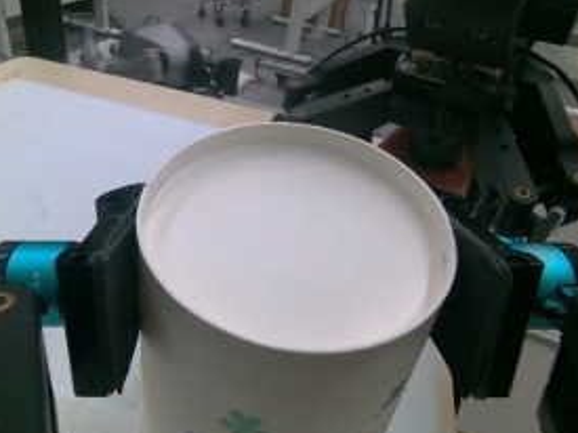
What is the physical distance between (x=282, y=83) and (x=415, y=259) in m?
2.319

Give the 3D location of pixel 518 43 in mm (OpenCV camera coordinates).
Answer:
(88, -67, 186)

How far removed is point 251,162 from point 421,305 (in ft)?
0.153

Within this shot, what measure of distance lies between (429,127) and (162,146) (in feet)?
1.030

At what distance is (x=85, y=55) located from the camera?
6.299ft

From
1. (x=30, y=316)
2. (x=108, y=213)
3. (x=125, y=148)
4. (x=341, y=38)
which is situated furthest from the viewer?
(x=341, y=38)

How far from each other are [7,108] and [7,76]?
0.134 m

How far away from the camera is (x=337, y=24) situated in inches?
129.84

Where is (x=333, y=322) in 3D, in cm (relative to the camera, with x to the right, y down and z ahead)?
(0.7, 1.8, 7.8)

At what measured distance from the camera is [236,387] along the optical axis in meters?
0.076

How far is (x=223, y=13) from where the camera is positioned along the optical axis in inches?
126.97

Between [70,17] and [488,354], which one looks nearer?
[488,354]

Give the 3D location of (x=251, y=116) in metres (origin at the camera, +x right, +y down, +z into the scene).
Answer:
(-0.048, -0.124, 0.564)

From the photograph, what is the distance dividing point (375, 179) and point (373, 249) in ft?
0.065

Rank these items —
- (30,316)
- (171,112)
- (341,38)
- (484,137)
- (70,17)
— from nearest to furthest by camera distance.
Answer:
(30,316), (484,137), (171,112), (70,17), (341,38)

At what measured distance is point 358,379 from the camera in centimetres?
7.6

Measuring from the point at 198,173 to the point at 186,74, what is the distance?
6.444ft

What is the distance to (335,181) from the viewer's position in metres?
0.100

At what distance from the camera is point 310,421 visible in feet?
0.263

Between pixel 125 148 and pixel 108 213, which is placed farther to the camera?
pixel 125 148

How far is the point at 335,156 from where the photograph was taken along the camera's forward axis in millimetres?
109

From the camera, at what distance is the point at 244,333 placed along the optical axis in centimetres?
7.1
